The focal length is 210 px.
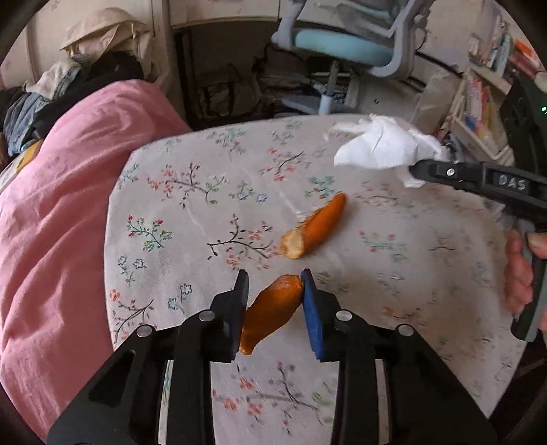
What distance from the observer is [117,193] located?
174mm

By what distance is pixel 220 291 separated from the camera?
13.9 centimetres

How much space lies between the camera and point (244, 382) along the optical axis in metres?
0.105

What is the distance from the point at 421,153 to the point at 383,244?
88 mm

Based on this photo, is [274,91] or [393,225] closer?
[393,225]

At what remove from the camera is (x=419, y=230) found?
18.4 cm

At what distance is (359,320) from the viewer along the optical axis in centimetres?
7.3

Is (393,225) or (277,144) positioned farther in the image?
(277,144)

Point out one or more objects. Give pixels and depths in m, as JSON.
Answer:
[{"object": "floral sheet", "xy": [191, 219], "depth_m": 0.170}]

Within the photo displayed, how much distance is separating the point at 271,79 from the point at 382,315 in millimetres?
1211

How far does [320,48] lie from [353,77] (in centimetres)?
57.2

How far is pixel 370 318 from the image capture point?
134 millimetres

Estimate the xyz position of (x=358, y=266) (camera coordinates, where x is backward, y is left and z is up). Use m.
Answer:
(-0.159, -0.070, -0.035)

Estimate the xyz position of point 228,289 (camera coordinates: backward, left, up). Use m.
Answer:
(-0.141, 0.030, -0.046)

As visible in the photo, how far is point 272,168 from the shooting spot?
211 mm

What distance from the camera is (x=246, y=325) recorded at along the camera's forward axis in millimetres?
100

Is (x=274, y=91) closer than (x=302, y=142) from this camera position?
No

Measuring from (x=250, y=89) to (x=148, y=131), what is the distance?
2.983 ft
